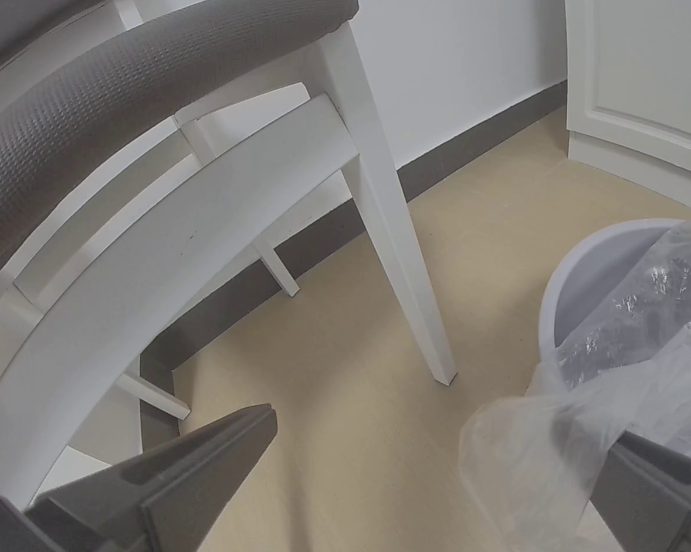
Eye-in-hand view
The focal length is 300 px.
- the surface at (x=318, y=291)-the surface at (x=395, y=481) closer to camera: the surface at (x=395, y=481)
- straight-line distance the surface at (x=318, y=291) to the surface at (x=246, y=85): 46.0 centimeters
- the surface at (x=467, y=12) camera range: 50.4 centimeters
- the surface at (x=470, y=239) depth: 55.7 centimeters
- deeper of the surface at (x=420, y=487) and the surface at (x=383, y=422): the surface at (x=383, y=422)
